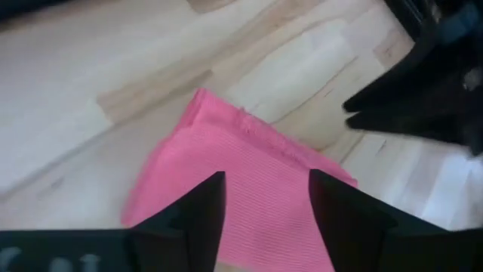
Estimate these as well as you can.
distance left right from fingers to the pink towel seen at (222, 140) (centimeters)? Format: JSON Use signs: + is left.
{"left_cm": 2.7}

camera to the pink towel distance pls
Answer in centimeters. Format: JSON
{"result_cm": 19.4}

